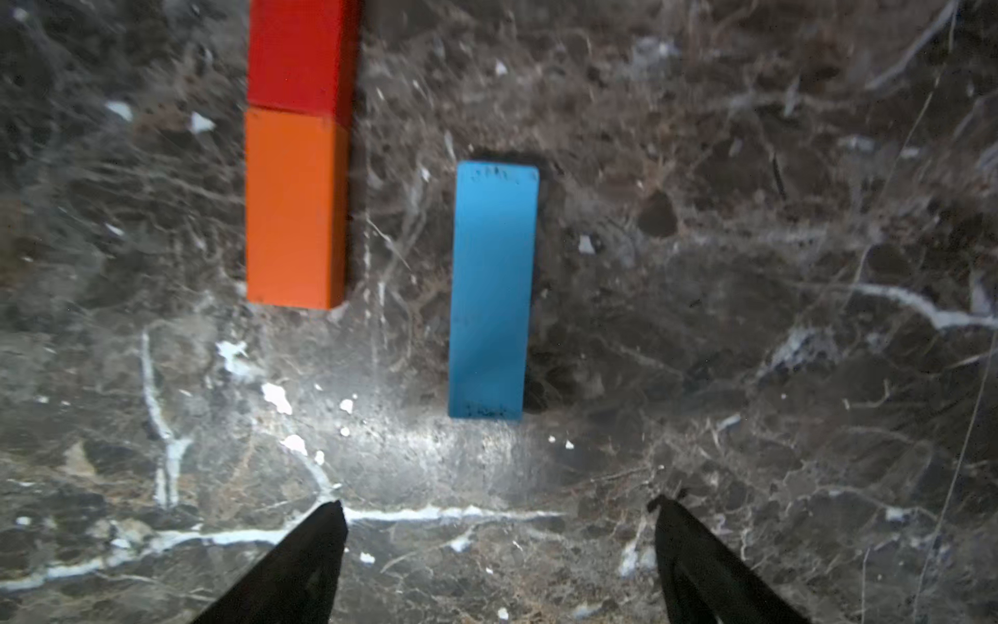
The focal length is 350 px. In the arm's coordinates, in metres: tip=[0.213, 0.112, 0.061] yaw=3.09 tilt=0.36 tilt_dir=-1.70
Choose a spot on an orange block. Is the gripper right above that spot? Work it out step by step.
Orange block: at (296, 146)
Going straight down, the gripper lands at: (492, 434)
Offset right in the picture ≈ -0.067 m
Offset up in the picture ≈ 0.102 m
Picture right, in the arm's axes = (cos(yaw), sin(yaw)) = (cos(3.09), sin(3.09)) = (-0.999, 0.052)
Picture up, in the arm's axes = (-sin(yaw), cos(yaw)) = (-0.052, -0.999)
Move = offset right × picture right + offset up × picture up = -0.067 × (-0.999, 0.052) + 0.102 × (-0.052, -0.999) = (0.062, -0.105) m
New position = tip + move = (0.213, 0.112) + (0.062, -0.105) = (0.275, 0.007) m
Distance to move = √(0.062² + (-0.105)²) = 0.122 m
Lined up (within 0.02 m)? 0.122 ≥ 0.02, so no
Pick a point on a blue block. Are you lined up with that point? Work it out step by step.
Blue block: at (497, 189)
Going straight down, the gripper lands at: (492, 434)
Offset right in the picture ≈ 0.000 m
Offset up in the picture ≈ 0.090 m
Picture right, in the arm's axes = (cos(yaw), sin(yaw)) = (cos(3.09), sin(3.09)) = (-0.999, 0.052)
Picture up, in the arm's axes = (-sin(yaw), cos(yaw)) = (-0.052, -0.999)
Move = offset right × picture right + offset up × picture up = 0.000 × (-0.999, 0.052) + 0.090 × (-0.052, -0.999) = (-0.005, -0.090) m
New position = tip + move = (0.213, 0.112) + (-0.005, -0.090) = (0.208, 0.022) m
Distance to move = √((-0.005)² + (-0.090)²) = 0.090 m
Lined up (within 0.02 m)? 0.090 ≥ 0.02, so no
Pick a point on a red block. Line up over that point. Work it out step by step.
Red block: at (303, 33)
Going straight down, the gripper lands at: (492, 434)
Offset right in the picture ≈ -0.063 m
Offset up in the picture ≈ 0.134 m
Picture right, in the arm's axes = (cos(yaw), sin(yaw)) = (cos(3.09), sin(3.09)) = (-0.999, 0.052)
Picture up, in the arm's axes = (-sin(yaw), cos(yaw)) = (-0.052, -0.999)
Move = offset right × picture right + offset up × picture up = -0.063 × (-0.999, 0.052) + 0.134 × (-0.052, -0.999) = (0.056, -0.137) m
New position = tip + move = (0.213, 0.112) + (0.056, -0.137) = (0.269, -0.025) m
Distance to move = √(0.056² + (-0.137)²) = 0.148 m
Lined up before the move (within 0.02 m)? 0.148 ≥ 0.02, so no
